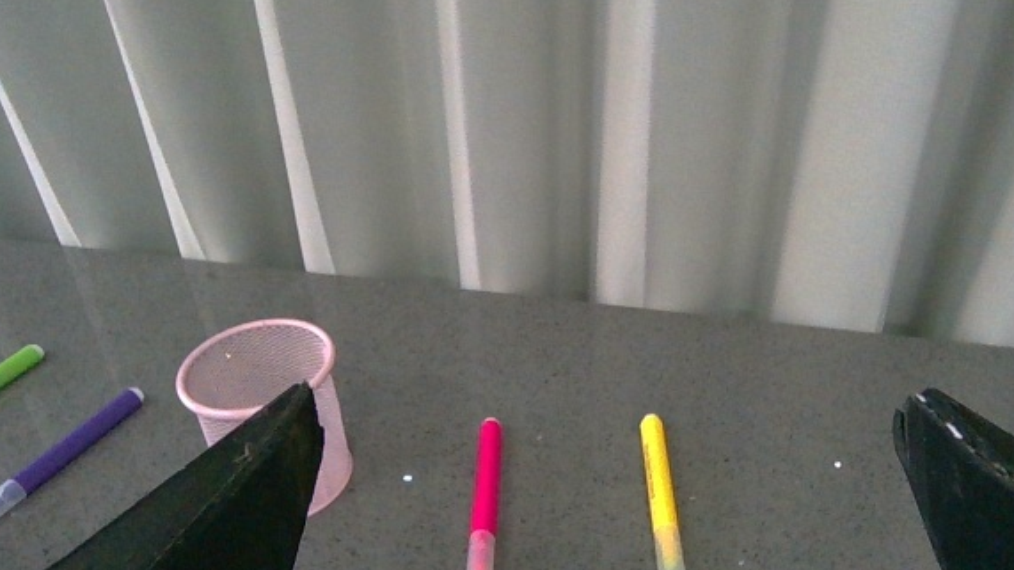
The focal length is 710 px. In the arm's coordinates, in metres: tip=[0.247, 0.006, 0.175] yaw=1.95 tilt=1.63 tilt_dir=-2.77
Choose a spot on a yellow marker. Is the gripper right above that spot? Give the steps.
Yellow marker: pixel (661, 522)
Going straight down, the gripper lands: below the image
Offset right in the image ~ 0.059 m
Offset up in the image ~ 0.228 m
Image right, in the arm's axes = (cos(yaw), sin(yaw)) = (cos(1.95), sin(1.95)) = (-0.370, 0.929)
Image up, in the arm's axes = (-sin(yaw), cos(yaw)) = (-0.929, -0.370)
Move = offset right * image right + offset up * image up = 0.059 * (-0.370, 0.929) + 0.228 * (-0.929, -0.370) = (-0.234, -0.030) m
New position = tip + move = (0.247, 0.006) + (-0.234, -0.030) = (0.013, -0.024) m
Distance to move = sqrt((-0.234)**2 + (-0.030)**2) = 0.236 m
Lined up (within 0.02 m)? 0.236 >= 0.02, so no
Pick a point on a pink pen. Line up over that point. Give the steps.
Pink pen: pixel (485, 506)
Going straight down, the gripper lands: below the image
Offset right in the image ~ -0.049 m
Offset up in the image ~ 0.240 m
Image right, in the arm's axes = (cos(yaw), sin(yaw)) = (cos(1.95), sin(1.95)) = (-0.370, 0.929)
Image up, in the arm's axes = (-sin(yaw), cos(yaw)) = (-0.929, -0.370)
Move = offset right * image right + offset up * image up = -0.049 * (-0.370, 0.929) + 0.240 * (-0.929, -0.370) = (-0.205, -0.134) m
New position = tip + move = (0.247, 0.006) + (-0.205, -0.134) = (0.042, -0.128) m
Distance to move = sqrt((-0.205)**2 + (-0.134)**2) = 0.245 m
Lined up to begin with (within 0.02 m)? 0.245 >= 0.02, so no
